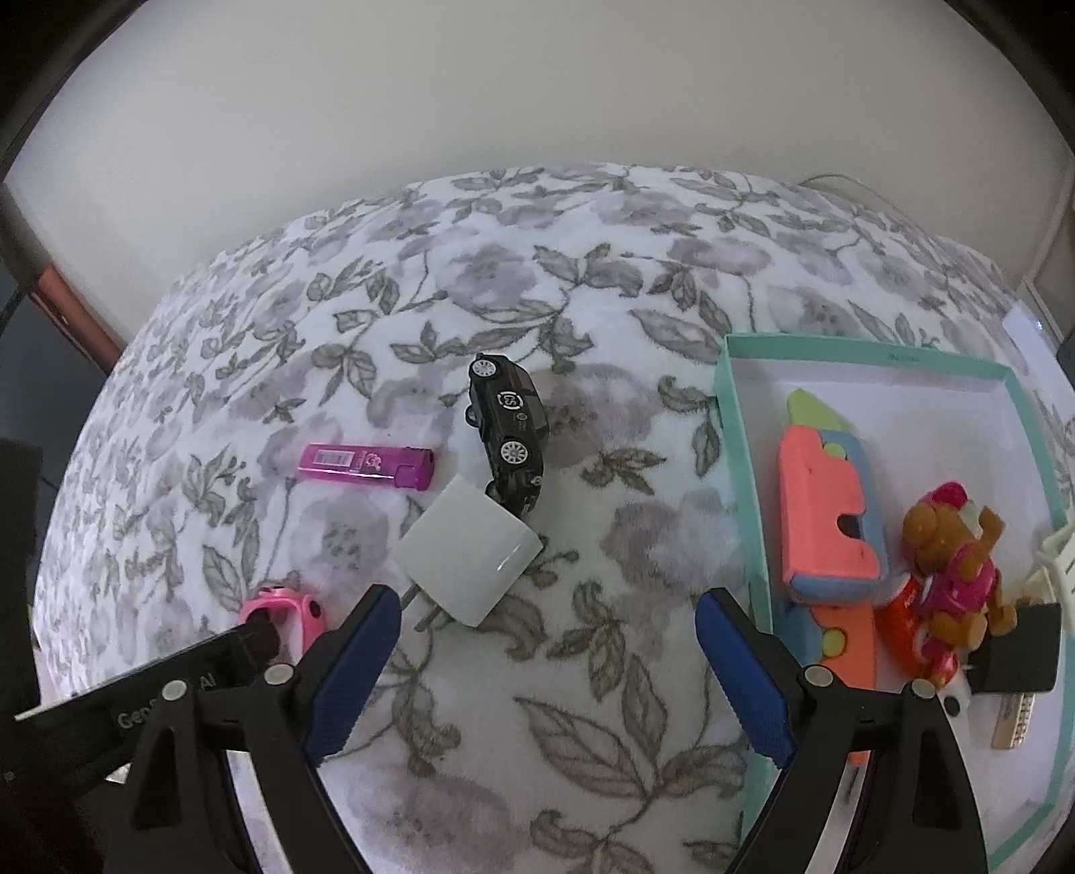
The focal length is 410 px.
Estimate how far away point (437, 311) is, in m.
0.234
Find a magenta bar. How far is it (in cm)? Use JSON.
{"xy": [378, 465], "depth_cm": 18.1}
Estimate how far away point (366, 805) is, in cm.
12.2
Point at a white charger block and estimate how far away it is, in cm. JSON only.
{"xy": [464, 550], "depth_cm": 14.1}
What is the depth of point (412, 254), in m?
0.276
